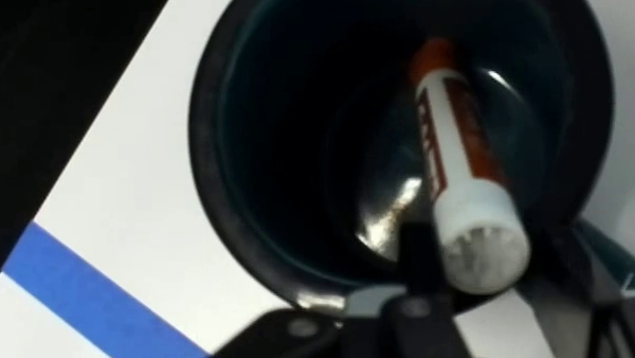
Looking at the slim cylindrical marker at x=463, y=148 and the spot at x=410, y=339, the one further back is the slim cylindrical marker at x=463, y=148.
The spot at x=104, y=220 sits 306 mm from the camera.
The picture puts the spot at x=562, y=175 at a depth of 172 mm.
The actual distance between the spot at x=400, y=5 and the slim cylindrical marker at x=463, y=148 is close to 58 mm.
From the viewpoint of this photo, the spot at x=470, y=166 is 176 mm away.
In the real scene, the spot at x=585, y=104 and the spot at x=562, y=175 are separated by 17 mm, point to point.
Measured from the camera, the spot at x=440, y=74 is 223 mm away.
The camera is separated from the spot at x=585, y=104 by 173 mm.
